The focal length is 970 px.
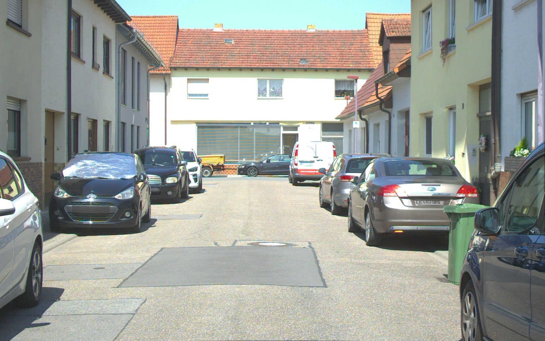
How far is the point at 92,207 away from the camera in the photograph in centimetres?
1750

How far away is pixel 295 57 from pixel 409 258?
46.7 m

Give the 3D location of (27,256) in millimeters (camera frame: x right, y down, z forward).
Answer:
(-2168, 794, 8672)

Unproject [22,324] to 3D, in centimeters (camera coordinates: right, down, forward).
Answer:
(-220, 138, 863)

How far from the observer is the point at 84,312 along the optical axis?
918cm

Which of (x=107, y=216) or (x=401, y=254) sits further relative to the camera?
(x=107, y=216)

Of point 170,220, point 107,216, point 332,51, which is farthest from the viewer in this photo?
point 332,51

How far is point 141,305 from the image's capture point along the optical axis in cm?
952

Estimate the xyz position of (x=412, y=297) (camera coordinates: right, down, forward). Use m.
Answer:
(1.48, 1.36, 10.18)

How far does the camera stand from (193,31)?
207 ft

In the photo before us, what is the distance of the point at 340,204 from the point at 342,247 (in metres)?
8.28

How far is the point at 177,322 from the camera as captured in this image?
337 inches

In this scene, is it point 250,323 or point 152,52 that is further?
point 152,52

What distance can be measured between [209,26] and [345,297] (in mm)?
54812

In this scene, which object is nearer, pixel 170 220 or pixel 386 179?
pixel 386 179

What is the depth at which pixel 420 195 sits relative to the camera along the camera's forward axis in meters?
14.8

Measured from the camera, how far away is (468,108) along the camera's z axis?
2220 centimetres

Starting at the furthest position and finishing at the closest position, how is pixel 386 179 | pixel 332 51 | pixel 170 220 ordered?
pixel 332 51 → pixel 170 220 → pixel 386 179

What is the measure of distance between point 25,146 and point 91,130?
719 cm

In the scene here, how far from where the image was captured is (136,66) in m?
39.3

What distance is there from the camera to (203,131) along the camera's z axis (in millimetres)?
59443

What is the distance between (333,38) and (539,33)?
1834 inches

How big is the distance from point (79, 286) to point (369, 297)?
130 inches
